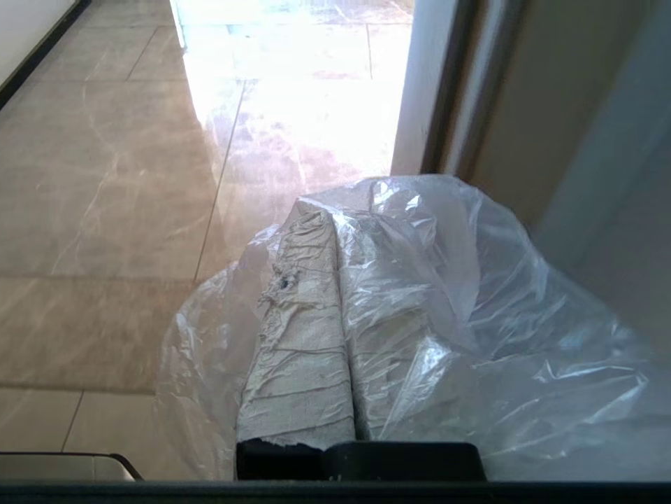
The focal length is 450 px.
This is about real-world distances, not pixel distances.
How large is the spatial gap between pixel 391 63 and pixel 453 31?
4.106 feet

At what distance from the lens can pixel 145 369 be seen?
0.800m

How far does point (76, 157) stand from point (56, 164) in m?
0.054

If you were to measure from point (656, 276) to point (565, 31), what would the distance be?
0.684 ft

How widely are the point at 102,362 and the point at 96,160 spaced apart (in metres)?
0.630

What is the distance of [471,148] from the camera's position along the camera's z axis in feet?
1.279

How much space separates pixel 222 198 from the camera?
1.097m

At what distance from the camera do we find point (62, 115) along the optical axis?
1312mm

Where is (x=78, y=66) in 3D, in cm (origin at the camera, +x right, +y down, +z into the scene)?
(-90.5, -65.1, 150.2)

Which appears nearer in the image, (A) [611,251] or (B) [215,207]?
(A) [611,251]

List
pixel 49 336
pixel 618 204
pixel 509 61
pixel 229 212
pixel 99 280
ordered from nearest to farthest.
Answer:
1. pixel 509 61
2. pixel 618 204
3. pixel 49 336
4. pixel 99 280
5. pixel 229 212

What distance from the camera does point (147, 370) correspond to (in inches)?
31.43

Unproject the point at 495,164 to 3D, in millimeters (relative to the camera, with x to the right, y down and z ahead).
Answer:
(132, -73, 392)

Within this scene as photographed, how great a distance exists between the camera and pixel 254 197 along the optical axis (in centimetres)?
110.1

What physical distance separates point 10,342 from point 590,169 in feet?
3.206

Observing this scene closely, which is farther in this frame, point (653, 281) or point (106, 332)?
point (106, 332)

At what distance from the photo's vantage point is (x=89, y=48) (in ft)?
5.204

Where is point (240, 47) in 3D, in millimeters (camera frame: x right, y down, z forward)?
(-349, -738, 1604)

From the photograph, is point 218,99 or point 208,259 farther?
point 218,99

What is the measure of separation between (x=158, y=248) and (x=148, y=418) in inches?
15.36

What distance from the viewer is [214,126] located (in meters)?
1.289

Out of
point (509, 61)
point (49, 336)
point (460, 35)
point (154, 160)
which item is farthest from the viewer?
point (154, 160)

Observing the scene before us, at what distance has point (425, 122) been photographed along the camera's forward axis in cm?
46.2
